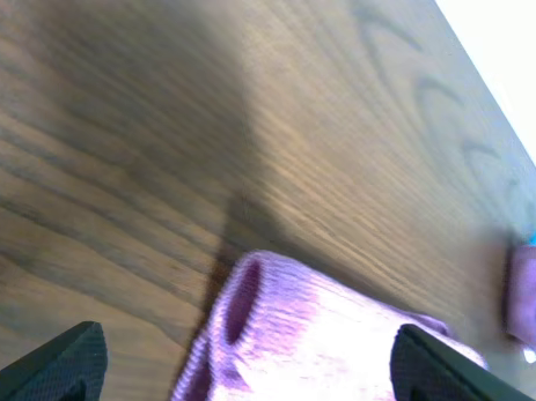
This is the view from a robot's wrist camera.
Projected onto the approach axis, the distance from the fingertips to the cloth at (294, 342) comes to 5.2 cm.
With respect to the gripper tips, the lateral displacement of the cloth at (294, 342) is 2.3 cm to the right.
